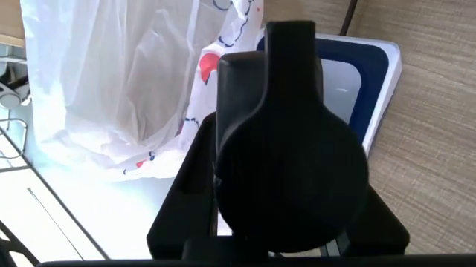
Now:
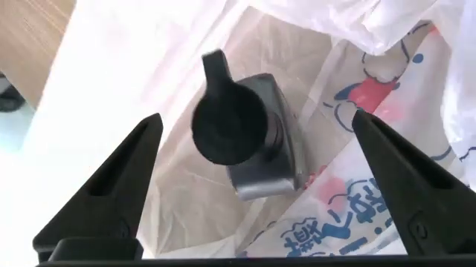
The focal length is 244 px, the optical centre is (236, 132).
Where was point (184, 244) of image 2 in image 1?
[152, 129]
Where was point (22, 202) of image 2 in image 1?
[38, 98]
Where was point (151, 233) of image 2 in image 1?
[133, 128]
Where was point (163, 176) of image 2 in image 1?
[128, 87]
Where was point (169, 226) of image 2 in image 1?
[142, 121]
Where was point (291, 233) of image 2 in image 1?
hidden
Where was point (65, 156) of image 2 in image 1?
[47, 66]
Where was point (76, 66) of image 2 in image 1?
[33, 12]
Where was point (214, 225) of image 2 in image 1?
[164, 109]
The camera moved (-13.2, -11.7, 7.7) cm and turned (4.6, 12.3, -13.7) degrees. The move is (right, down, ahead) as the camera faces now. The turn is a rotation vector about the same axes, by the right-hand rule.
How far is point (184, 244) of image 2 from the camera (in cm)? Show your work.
Same point in image 1: (152, 129)
Lens distortion: small
With the camera's turn undone = (152, 129) rotated by (-4.6, -12.3, 13.7) degrees = (89, 121)
Shift in y = 121 - 244 = -123 px
Pixels from centre = 121 - 132 = -11 px
Depth = (focal length * move down - pixels from centre * move ahead) / shift = (244 * (-11.7) - (-11) * 7.7) / (-123) = (-2854.8 - (-84.7)) / (-123) = -2770.1 / (-123) = 22.5 cm
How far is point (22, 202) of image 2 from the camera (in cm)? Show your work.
Same point in image 1: (38, 98)
Lens distortion: small
With the camera's turn undone = (38, 98) rotated by (-4.6, -12.3, 13.7) degrees = (-47, 50)
Shift in y = 50 - 202 = -152 px
Pixels from centre = 50 - 132 = -82 px
Depth = (focal length * move down - pixels from centre * move ahead) / shift = (244 * (-11.7) - (-82) * 7.7) / (-152) = (-2854.8 - (-631.4)) / (-152) = -2223.4 / (-152) = 14.6 cm
